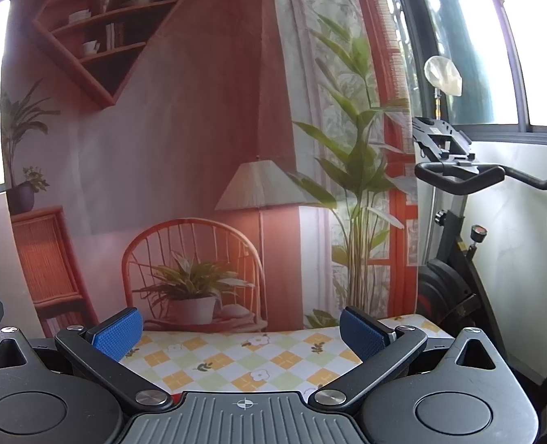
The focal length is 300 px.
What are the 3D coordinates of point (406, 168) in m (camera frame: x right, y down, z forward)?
(0.411, -0.166, 0.861)

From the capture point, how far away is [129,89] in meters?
0.679

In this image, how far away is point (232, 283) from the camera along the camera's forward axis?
0.865 metres

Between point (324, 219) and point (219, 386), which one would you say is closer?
point (219, 386)

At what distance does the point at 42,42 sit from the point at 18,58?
0.098 metres

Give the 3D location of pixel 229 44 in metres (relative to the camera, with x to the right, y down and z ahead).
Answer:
(-0.105, -0.478, 0.708)

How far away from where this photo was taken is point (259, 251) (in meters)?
0.848

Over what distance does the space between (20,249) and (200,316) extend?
61.6cm

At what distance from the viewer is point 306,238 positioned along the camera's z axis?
86.1 cm

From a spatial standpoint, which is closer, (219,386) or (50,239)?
(219,386)

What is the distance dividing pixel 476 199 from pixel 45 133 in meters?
1.509

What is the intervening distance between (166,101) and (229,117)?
171mm

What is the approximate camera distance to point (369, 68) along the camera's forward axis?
2.604 feet

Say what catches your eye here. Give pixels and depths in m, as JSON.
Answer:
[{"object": "exercise bike", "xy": [454, 238], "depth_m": 0.863}]

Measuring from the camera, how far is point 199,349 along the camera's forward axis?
71.9 centimetres

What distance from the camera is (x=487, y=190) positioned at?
3.173 feet

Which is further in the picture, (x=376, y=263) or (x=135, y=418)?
(x=376, y=263)

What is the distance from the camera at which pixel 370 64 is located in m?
0.792
